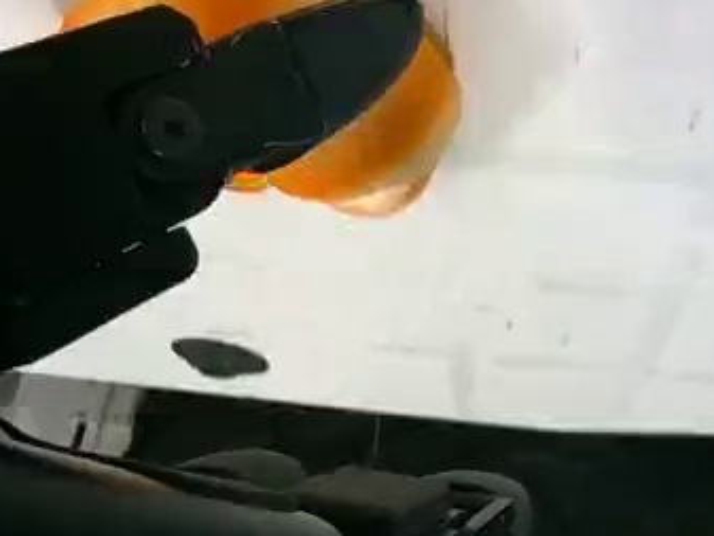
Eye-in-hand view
<question>The spot at pixel 431,378 is how far from the camera? Measure in centimetres. Leave out the unit.</question>
<answer>46.8</answer>
<question>Which of the spot at pixel 465,87 and the spot at pixel 524,5 is the camera farther from?</question>
<answer>spot at pixel 465,87</answer>
<question>Is the spot at pixel 643,102 out past 50 centimeters from the camera?</question>
<answer>No.</answer>
